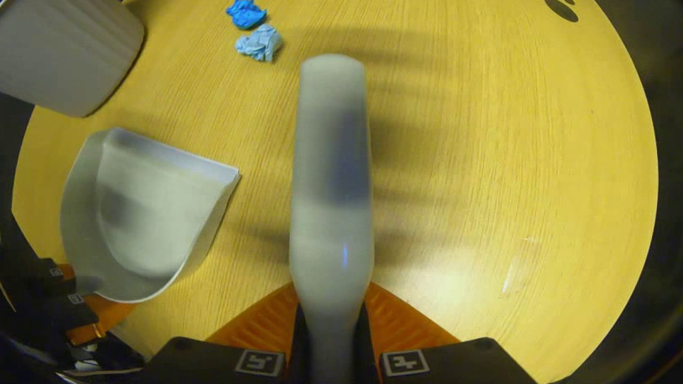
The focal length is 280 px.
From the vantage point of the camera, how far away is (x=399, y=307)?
0.112 metres

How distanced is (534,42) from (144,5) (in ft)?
1.977

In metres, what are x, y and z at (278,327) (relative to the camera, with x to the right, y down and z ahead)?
(-0.025, 0.064, 0.095)

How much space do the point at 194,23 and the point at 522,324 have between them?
50.5 cm

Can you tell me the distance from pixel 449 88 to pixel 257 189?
0.179 m

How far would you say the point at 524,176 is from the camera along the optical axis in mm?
179

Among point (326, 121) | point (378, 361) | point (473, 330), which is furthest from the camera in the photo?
point (473, 330)

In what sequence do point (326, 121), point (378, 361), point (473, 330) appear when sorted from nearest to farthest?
point (378, 361)
point (326, 121)
point (473, 330)

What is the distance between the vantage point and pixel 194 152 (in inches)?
8.24

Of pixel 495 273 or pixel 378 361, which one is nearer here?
pixel 378 361

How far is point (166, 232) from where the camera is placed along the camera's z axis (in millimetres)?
199

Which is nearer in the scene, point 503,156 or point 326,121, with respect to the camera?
point 326,121

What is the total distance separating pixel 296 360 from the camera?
7.5 cm

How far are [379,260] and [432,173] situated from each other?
0.264 feet

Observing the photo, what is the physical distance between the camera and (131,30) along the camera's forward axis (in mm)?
203

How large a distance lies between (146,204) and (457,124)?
11.17 inches

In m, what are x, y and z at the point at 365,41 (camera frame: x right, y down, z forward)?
(0.023, -0.148, 0.199)

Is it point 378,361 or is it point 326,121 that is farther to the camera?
point 326,121

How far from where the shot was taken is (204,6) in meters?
0.230

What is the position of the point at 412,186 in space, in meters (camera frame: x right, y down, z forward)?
(0.051, -0.004, 0.188)

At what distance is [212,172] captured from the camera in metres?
0.198

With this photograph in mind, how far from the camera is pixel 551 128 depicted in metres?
0.177

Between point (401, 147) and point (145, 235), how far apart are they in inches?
9.66
